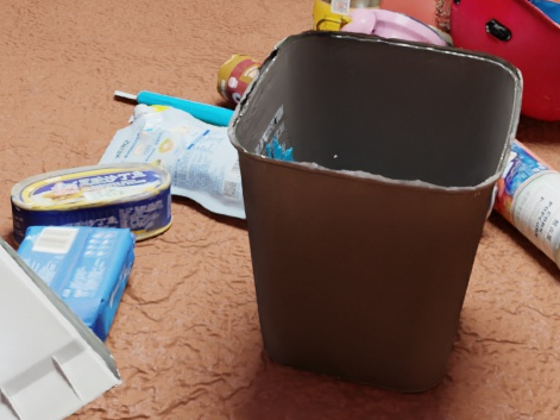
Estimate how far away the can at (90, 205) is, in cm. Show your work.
Edges: (10, 201), (171, 200)
Real size ≈ 14.8 cm
Size in pixels = √((171 − 10)² + (201 − 200)²) = 161 px
Focal length ≈ 1090 px
Depth = focal length × real size / size in pixels = 1090 × 14.8 / 161 = 100.2 cm
